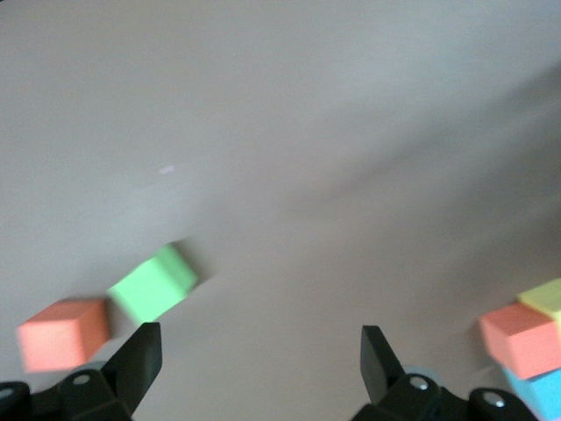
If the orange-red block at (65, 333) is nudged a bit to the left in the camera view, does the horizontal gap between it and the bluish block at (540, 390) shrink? no
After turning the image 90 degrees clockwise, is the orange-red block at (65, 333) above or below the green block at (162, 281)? above
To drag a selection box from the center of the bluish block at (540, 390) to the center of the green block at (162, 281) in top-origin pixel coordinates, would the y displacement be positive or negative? negative
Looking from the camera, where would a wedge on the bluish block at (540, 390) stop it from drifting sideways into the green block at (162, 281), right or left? left
